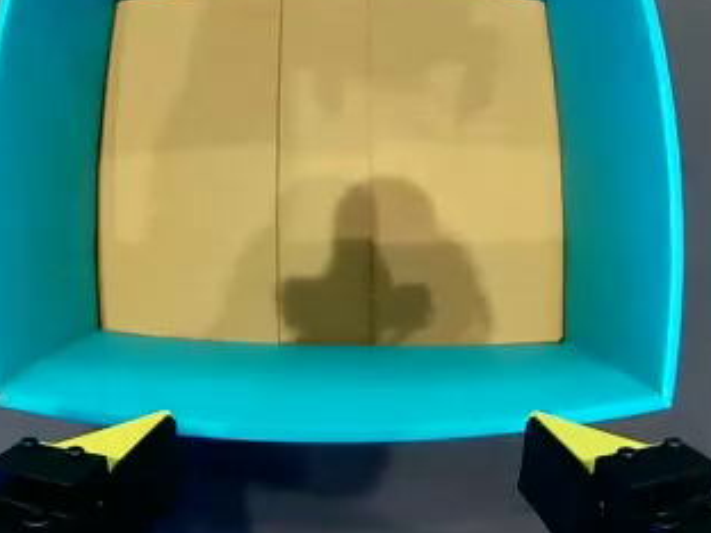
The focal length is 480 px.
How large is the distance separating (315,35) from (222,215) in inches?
5.91

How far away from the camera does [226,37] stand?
326 mm

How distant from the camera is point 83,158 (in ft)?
1.016

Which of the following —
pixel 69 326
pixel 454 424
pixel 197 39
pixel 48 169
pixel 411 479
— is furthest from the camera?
pixel 411 479

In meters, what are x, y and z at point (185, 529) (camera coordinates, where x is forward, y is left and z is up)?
(0.355, 0.145, -0.230)

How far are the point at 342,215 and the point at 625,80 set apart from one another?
0.208 metres

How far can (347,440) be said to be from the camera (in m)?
0.208

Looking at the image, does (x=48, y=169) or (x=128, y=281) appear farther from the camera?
(x=128, y=281)

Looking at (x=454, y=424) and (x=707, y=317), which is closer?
(x=454, y=424)

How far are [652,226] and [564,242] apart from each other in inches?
4.69

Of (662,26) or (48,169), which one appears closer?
(48,169)

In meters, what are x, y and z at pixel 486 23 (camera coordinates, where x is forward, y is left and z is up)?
(0.328, -0.102, 0.186)

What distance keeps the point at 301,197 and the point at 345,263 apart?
0.056 m

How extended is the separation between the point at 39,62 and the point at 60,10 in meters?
0.046

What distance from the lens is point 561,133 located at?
331 mm

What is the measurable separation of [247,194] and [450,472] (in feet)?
0.865

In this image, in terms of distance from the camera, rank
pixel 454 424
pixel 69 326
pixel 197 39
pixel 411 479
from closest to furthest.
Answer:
pixel 454 424 → pixel 69 326 → pixel 197 39 → pixel 411 479

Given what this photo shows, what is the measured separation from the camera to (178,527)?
355 millimetres

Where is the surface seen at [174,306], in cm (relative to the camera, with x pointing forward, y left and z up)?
(33.8, 13.3, -3.0)

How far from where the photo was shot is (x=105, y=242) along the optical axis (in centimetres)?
33.5

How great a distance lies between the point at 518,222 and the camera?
13.31 inches

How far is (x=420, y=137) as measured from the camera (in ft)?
1.096

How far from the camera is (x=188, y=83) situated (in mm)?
328
